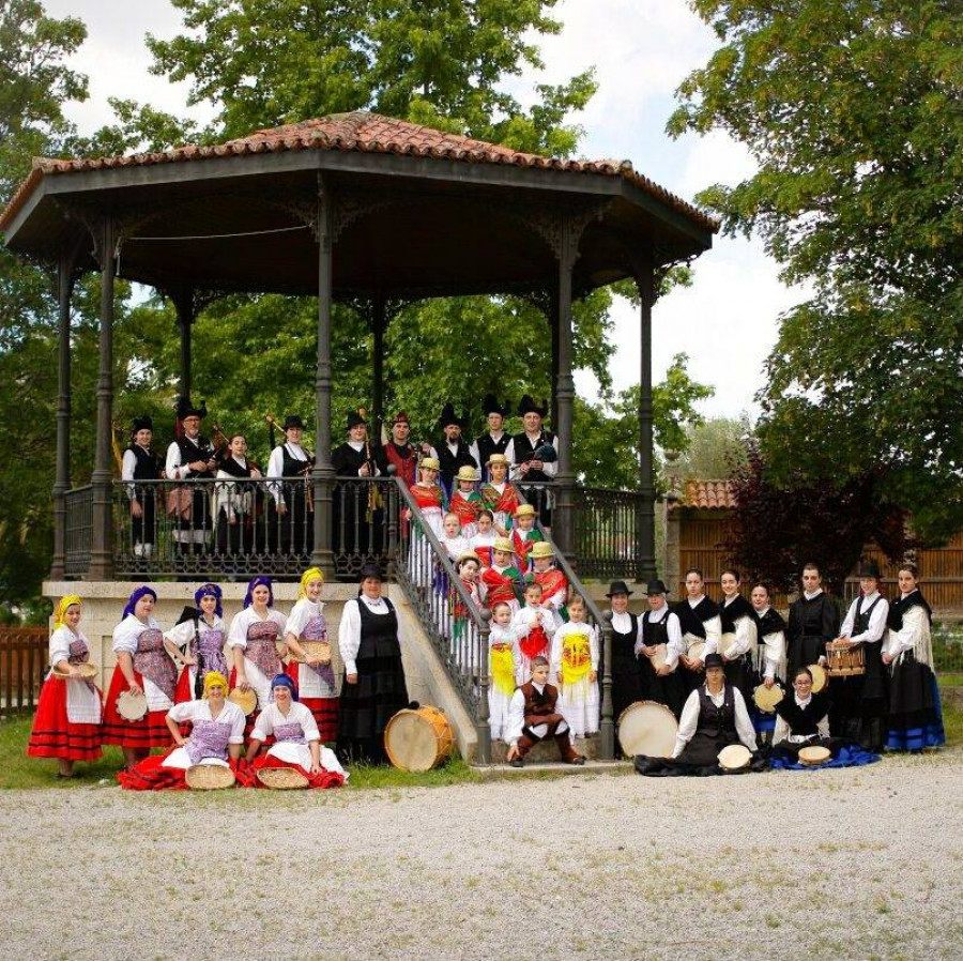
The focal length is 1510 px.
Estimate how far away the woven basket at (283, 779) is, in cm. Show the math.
Opposite edges: (257, 778), (307, 778)
Real size ≈ 39.9 cm
Apparent size = 307 - 257 = 50 px
Distance = focal length * real size / apparent size = 1510 * 39.9 / 50 = 1205.0 cm
